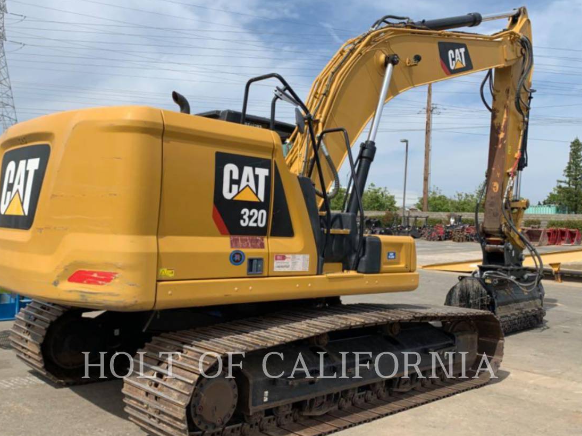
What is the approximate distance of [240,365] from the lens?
4.26 m

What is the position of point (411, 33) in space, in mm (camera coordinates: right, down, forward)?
(1307, -2010, 6815)

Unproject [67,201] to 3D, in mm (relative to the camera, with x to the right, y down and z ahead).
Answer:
(-1419, -108, 3909)

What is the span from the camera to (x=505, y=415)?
5203 mm

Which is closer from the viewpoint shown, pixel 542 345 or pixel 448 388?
pixel 448 388

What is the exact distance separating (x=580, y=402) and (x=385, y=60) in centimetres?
373

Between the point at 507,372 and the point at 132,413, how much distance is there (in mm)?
4257

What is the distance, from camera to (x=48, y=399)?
520 cm

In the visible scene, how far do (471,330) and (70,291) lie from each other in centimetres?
422

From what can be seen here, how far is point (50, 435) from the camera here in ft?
14.4

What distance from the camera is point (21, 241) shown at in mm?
4230

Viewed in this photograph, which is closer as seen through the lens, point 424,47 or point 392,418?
point 392,418

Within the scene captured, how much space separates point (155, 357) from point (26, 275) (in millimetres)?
1025

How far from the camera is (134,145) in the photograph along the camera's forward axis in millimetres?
3757

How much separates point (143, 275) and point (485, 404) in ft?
11.2

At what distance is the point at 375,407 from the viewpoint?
5206mm

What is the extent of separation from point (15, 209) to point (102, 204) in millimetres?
1067

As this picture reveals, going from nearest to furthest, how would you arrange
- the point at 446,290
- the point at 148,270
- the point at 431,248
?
the point at 148,270 → the point at 446,290 → the point at 431,248

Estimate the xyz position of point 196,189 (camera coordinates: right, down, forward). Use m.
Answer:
(-0.61, -0.18, 4.03)

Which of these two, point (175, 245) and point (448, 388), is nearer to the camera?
point (175, 245)

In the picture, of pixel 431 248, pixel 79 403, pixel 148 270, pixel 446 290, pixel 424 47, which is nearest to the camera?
pixel 148 270

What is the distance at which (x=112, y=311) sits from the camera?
583 centimetres

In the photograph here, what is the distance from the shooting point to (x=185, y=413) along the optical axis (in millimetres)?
3715
